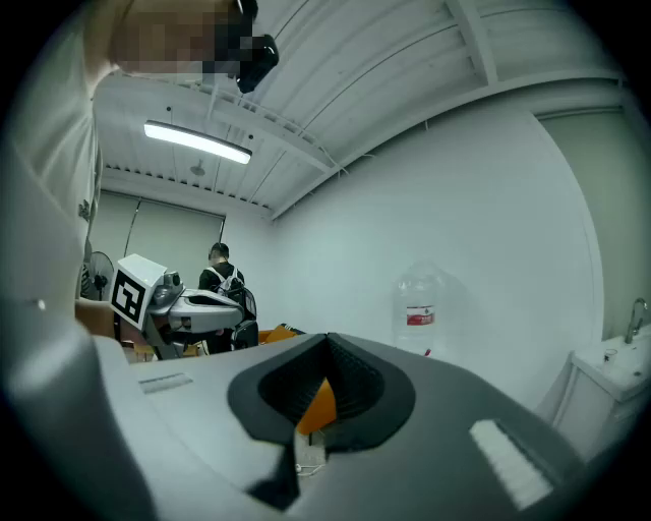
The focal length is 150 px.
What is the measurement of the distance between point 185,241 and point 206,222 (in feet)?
1.820

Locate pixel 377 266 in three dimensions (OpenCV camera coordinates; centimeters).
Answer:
(45.3, 8.6, 134.8)

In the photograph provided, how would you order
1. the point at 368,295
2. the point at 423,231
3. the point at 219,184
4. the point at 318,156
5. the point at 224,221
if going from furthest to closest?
1. the point at 224,221
2. the point at 219,184
3. the point at 318,156
4. the point at 368,295
5. the point at 423,231

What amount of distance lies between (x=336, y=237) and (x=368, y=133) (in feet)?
4.014

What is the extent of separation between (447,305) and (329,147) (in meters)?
1.997

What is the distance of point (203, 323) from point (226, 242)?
2981 mm

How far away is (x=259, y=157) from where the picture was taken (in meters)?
1.745

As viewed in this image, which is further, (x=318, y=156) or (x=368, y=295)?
(x=318, y=156)

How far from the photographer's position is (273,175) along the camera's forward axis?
213.5 cm

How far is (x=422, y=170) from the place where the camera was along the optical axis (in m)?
1.114

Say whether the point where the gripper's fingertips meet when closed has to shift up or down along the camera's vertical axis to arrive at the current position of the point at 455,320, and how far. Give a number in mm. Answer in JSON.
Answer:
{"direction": "down", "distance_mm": 368}

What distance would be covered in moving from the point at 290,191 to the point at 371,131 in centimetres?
171.5

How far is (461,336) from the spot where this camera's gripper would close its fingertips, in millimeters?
1184

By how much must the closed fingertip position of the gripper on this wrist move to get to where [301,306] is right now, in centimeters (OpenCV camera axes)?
(-36.8, 66.4, 200.5)

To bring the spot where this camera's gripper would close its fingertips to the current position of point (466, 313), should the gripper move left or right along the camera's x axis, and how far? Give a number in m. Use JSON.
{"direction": "right", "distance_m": 0.903}

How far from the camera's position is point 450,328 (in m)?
0.814

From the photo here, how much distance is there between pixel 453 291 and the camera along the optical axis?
85.2 centimetres

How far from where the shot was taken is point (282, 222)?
3007 millimetres

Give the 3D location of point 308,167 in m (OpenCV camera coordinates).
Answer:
(-0.274, -1.277, 2.004)

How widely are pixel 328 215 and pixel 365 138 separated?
1012mm

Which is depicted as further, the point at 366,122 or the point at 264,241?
the point at 264,241

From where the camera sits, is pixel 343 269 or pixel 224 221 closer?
pixel 343 269

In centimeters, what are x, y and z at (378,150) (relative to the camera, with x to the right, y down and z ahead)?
(58.0, -121.4, 149.4)

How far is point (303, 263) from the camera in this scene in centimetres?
223.1

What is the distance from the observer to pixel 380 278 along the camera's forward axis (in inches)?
51.32

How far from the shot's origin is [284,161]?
186.6 centimetres

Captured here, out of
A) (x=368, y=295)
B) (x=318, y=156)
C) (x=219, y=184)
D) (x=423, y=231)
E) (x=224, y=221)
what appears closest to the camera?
(x=423, y=231)
